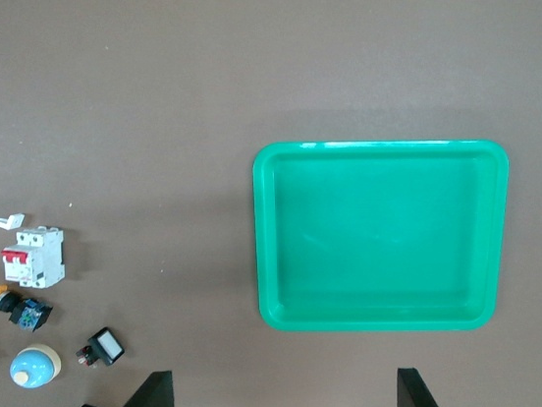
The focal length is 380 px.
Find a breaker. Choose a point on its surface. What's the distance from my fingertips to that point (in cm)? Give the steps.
Where the fingertips would meet: at (285, 376), depth ~ 16.4 cm
Breaker: at (31, 261), depth ~ 50.1 cm
Forward = object depth - fingertip depth = 50.1 - 16.4 = 33.7 cm
Right of the fingertips ~ -36.0 cm
Down from the fingertips ~ -2.8 cm
Distance = sqrt(forward**2 + right**2 + down**2) = sqrt(33.7**2 + (-36.0)**2 + (-2.8)**2) = 49.4 cm
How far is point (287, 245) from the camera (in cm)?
54.5
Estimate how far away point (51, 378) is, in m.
0.594
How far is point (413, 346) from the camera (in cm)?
57.6
